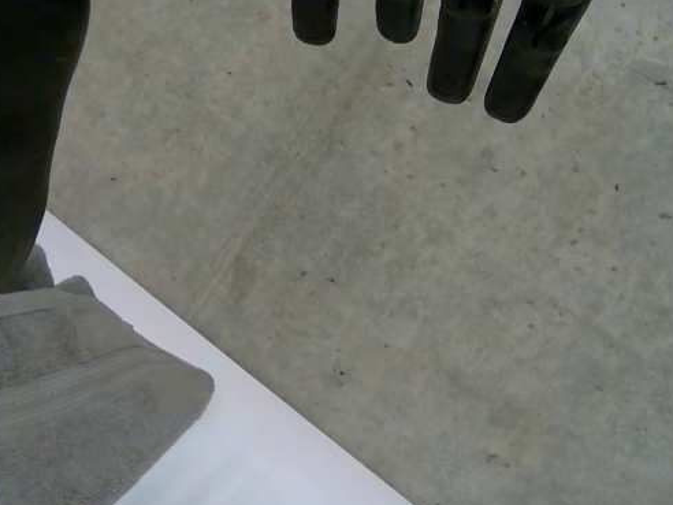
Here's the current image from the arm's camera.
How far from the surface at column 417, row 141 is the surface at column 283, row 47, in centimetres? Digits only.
21.7

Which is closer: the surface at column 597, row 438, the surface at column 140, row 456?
surface at column 140, row 456

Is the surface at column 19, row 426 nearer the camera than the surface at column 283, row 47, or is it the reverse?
surface at column 19, row 426

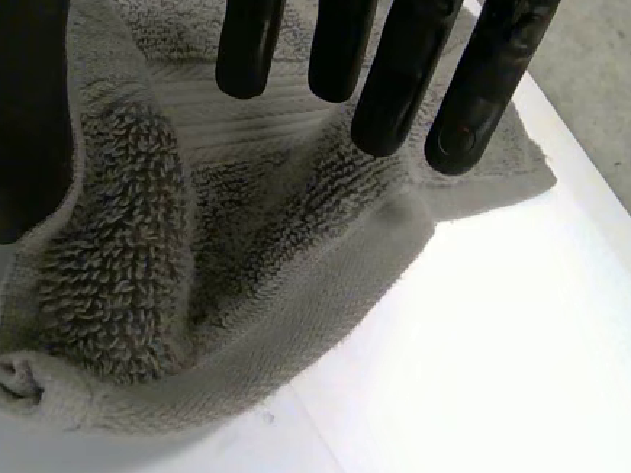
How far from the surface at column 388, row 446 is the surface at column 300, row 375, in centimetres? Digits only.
3.6

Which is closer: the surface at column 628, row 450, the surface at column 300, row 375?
surface at column 300, row 375

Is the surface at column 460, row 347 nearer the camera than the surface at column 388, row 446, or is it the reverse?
surface at column 388, row 446

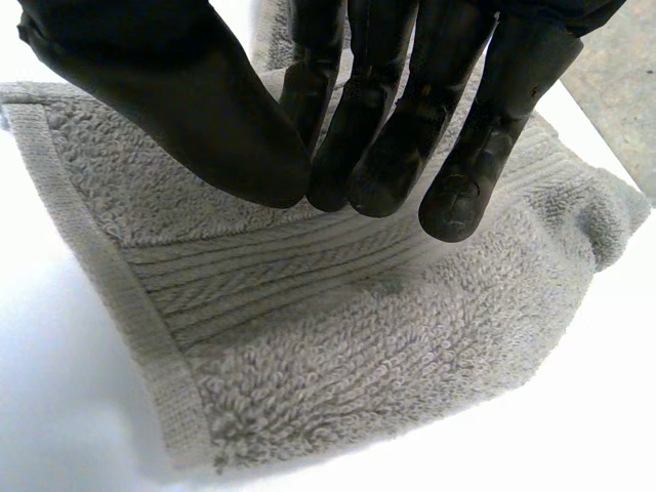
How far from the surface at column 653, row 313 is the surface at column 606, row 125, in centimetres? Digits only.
49.9

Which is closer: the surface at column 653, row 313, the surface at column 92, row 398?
surface at column 92, row 398

